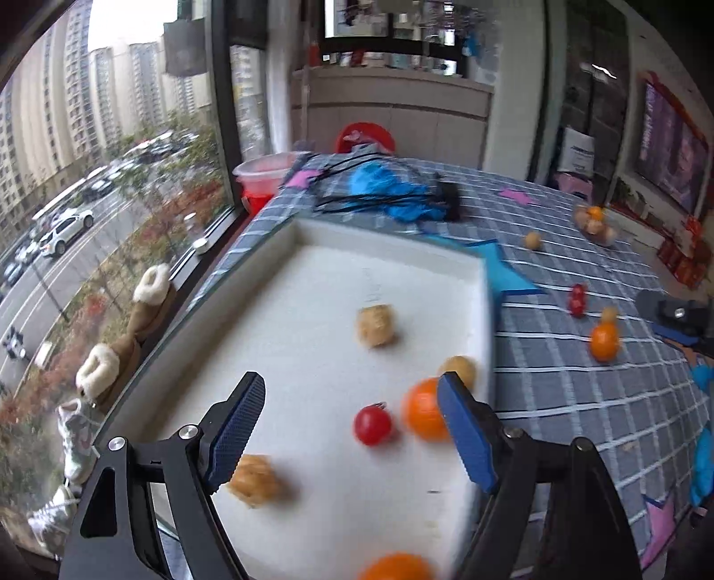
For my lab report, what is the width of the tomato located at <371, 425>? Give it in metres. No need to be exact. 0.02
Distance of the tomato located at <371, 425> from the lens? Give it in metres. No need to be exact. 0.14
